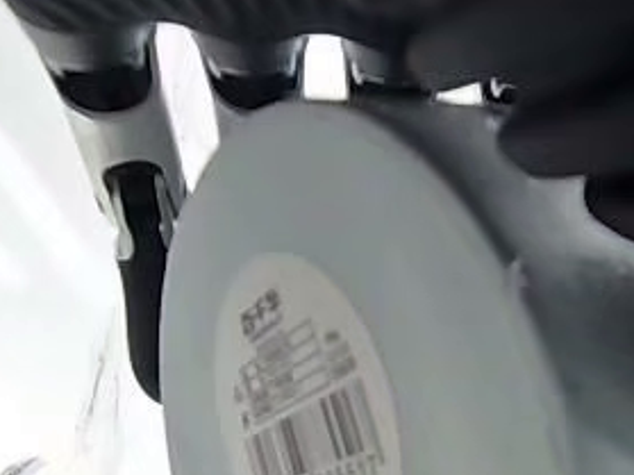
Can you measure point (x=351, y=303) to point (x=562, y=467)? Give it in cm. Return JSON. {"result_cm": 3.4}
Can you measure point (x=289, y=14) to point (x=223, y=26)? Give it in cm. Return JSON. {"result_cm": 1.1}
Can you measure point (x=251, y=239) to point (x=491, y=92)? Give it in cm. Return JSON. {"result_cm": 3.9}
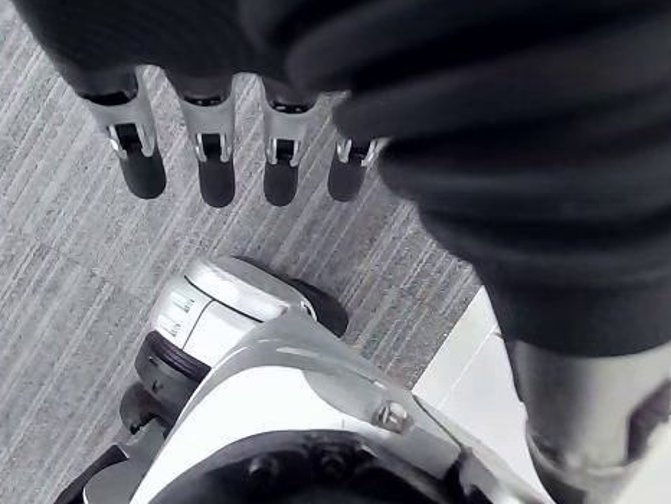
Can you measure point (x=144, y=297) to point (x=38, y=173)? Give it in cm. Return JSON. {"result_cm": 21.0}
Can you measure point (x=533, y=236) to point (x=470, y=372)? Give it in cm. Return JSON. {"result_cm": 51.4}
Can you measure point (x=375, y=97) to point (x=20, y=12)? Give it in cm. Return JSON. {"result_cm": 6.6}
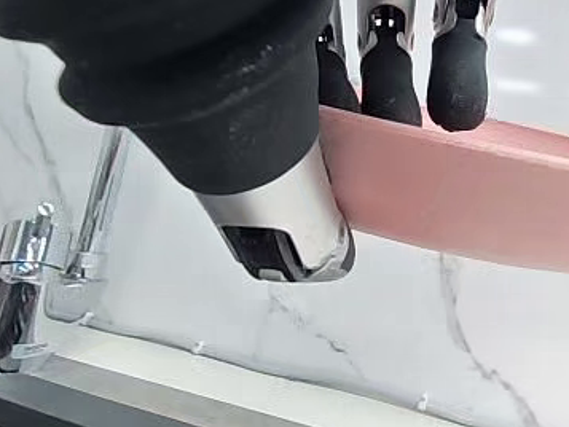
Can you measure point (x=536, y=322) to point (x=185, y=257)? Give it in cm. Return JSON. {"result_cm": 30.7}
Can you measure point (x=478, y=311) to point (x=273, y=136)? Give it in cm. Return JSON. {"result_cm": 35.5}
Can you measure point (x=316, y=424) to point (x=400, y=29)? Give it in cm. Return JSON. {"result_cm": 33.3}
